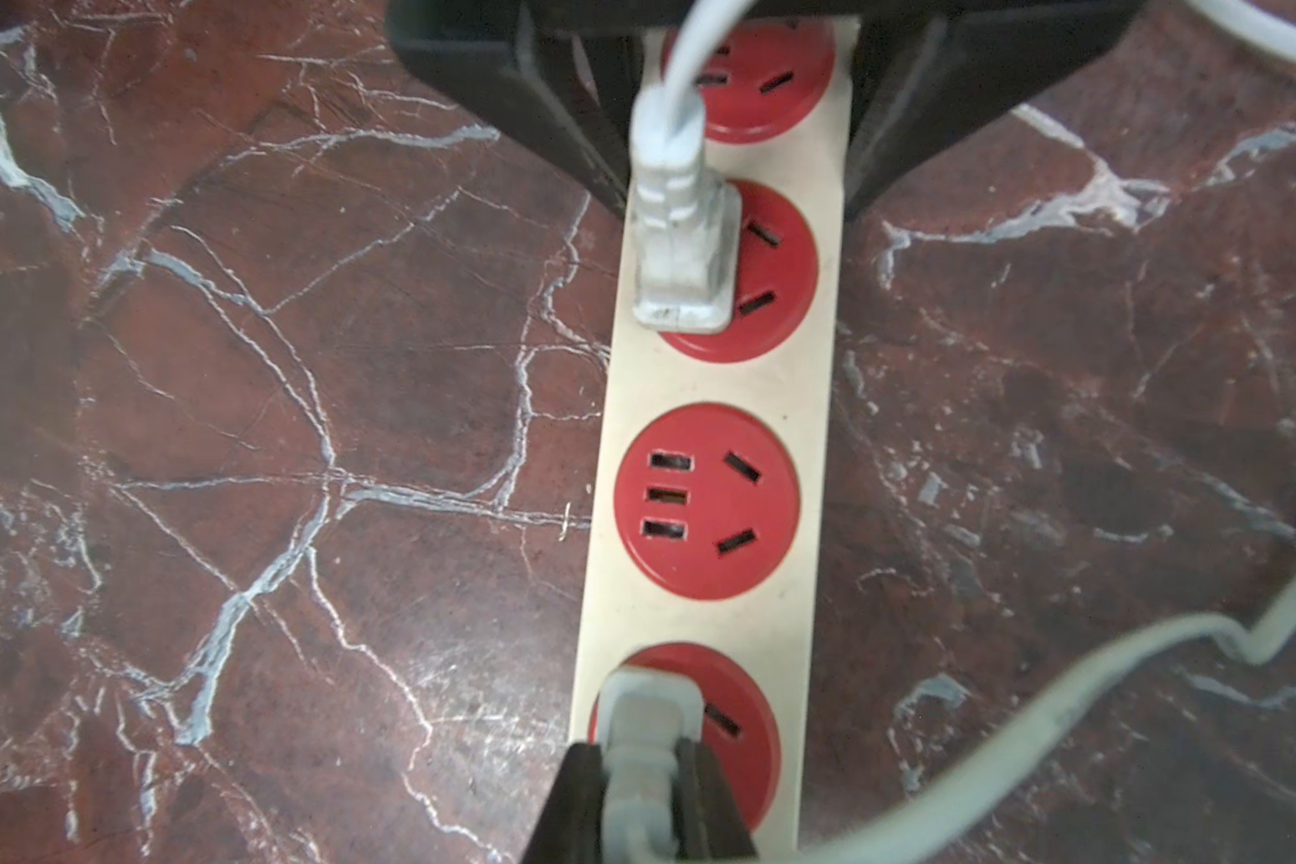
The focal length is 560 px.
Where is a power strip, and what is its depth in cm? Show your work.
Position in the image: (753, 626)
Edges: (601, 423), (825, 440)
Size in the image = sqrt((825 - 601)^2 + (440 - 423)^2) = 225 px
Actual size ≈ 4.4 cm
Depth = focal length * actual size / size in the image = 560 * 4.4 / 225 = 11.0 cm
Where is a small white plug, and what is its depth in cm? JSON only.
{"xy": [681, 197], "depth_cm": 8.3}
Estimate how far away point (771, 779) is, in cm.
10.3
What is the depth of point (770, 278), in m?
0.113
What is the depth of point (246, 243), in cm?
17.3
